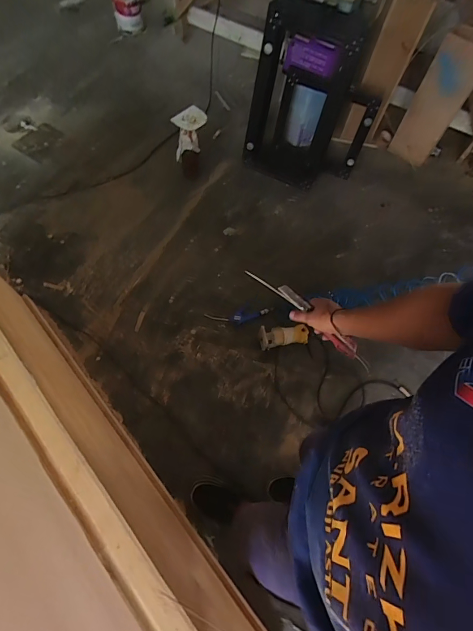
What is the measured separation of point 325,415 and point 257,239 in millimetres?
883

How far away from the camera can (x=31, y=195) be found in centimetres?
170.5

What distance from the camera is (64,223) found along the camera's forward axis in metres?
1.613

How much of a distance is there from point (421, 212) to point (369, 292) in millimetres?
628

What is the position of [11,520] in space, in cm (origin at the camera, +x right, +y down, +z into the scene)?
(-37.2, 34.0, 58.3)

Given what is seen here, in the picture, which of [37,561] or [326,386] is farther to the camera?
[326,386]

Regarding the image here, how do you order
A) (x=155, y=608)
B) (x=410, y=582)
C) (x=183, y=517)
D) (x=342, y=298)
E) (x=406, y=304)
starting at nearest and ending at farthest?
(x=410, y=582)
(x=406, y=304)
(x=155, y=608)
(x=183, y=517)
(x=342, y=298)

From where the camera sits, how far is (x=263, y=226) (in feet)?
5.614

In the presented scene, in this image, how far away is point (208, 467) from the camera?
4.105ft

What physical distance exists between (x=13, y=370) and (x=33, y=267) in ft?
3.687

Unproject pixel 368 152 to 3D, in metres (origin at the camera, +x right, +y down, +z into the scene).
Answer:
(0.733, -0.908, 1.961)

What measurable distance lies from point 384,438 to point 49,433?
22.71 inches

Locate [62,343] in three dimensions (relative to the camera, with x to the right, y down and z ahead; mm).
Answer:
(-688, 109, 1390)

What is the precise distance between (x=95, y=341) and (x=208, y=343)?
1.467 ft

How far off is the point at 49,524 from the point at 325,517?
1.561ft

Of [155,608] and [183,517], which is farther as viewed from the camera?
[183,517]

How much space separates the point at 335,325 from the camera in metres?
0.659

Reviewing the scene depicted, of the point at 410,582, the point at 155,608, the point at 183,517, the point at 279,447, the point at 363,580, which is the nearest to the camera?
the point at 410,582

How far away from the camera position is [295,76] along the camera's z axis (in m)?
1.519

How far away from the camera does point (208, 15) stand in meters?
1.796

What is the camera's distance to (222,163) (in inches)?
75.07

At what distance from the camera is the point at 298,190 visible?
5.642 ft
